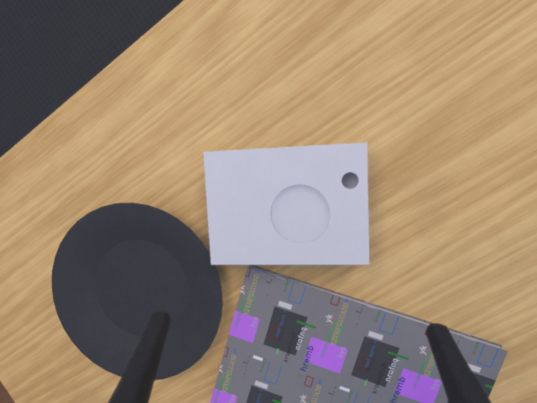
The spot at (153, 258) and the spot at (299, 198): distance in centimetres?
16
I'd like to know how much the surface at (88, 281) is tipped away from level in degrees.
24
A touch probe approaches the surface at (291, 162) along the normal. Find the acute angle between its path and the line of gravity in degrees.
0
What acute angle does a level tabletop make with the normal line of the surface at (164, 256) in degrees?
90
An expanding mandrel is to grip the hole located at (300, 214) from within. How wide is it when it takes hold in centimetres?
5
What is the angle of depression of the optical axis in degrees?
79
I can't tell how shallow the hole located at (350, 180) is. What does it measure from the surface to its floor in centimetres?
2
